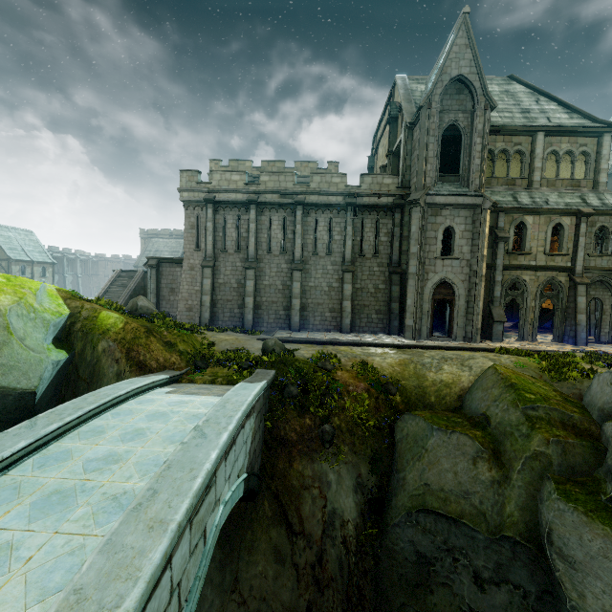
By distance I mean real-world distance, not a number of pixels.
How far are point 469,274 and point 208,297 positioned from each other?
1697 centimetres

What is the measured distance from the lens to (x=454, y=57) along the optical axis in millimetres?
17938

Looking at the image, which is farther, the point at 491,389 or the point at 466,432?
the point at 491,389

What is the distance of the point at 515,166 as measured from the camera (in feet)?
93.7

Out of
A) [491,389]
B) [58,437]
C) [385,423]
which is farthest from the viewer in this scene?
[385,423]

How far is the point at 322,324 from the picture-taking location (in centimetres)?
2131

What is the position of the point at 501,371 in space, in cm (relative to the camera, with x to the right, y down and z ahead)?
(702, 235, 1099)

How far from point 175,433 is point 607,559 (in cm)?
891

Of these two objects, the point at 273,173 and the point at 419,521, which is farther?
the point at 273,173

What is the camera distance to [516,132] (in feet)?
66.1

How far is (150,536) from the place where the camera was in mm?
3344

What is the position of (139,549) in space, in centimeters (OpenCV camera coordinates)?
(-175, 255, 320)

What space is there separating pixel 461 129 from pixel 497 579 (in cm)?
2142

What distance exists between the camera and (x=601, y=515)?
253 inches

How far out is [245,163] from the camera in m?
32.8

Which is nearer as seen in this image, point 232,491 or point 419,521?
point 232,491

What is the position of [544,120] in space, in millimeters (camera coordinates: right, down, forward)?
(16081, -12536, 20625)

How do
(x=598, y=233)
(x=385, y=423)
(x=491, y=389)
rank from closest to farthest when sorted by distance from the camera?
(x=491, y=389)
(x=385, y=423)
(x=598, y=233)

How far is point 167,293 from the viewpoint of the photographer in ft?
99.1

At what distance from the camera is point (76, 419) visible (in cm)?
604

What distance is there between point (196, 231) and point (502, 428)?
20.5 meters

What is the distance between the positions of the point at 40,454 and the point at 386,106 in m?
33.0

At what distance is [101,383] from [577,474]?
13.9 meters
